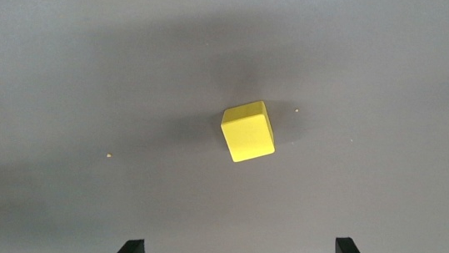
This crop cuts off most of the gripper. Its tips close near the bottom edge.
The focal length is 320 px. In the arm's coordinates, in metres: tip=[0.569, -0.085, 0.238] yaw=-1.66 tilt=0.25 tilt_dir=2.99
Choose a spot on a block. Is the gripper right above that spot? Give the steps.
Block: pixel (249, 133)
Spot straight below the gripper: (252, 115)
Gap right in the image ≈ -0.004 m
Gap up in the image ≈ -0.018 m
Image right, in the arm's axes = (cos(yaw), sin(yaw)) = (cos(-1.66), sin(-1.66)) = (-0.089, -0.996)
Image up, in the arm's axes = (-sin(yaw), cos(yaw)) = (0.996, -0.089)
Move = gap right × image right + gap up × image up = -0.004 × (-0.089, -0.996) + (-0.018) × (0.996, -0.089) = (-0.018, 0.006) m
Goal = tip + move = (0.569, -0.085) + (-0.018, 0.006) = (0.551, -0.079) m
Length of the move = √((-0.018)² + 0.006²) = 0.019 m
Lined up (within 0.02 m)? 0.019 < 0.02, so yes
